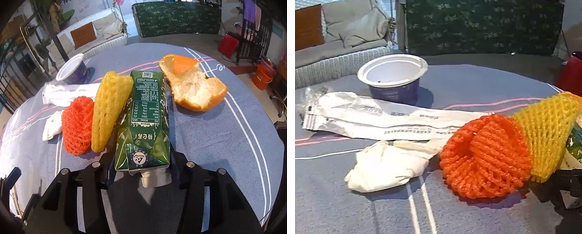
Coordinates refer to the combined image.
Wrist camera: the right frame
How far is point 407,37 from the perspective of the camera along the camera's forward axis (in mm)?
2142

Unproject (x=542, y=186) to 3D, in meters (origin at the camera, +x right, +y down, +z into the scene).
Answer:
(0.105, 0.063, 0.213)

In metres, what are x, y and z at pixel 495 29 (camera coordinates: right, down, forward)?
(0.597, -0.938, 2.344)

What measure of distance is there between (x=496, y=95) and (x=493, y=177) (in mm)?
209

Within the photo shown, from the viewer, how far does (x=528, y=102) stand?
1.177 feet

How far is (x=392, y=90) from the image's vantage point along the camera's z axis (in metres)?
0.30

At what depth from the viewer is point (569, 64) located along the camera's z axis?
161.2 centimetres

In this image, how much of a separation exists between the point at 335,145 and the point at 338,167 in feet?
0.14

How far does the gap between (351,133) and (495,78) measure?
28.0 centimetres

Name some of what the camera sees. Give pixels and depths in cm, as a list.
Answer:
- grey-blue tablecloth (308,208): 17.9 cm
- green-covered counter (482,18): 224.8 cm
- white wicker sofa (337,61): 118.7 cm
- red bin (576,74): 155.2 cm

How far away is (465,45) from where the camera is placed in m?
2.33

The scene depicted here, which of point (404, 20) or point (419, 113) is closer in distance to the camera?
point (419, 113)

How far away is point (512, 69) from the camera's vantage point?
2042mm

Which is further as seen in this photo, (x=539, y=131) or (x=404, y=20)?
(x=404, y=20)

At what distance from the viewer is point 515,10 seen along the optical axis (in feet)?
7.58

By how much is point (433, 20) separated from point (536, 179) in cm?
217.0

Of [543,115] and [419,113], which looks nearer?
[543,115]

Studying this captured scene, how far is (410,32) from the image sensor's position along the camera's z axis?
2.13 meters
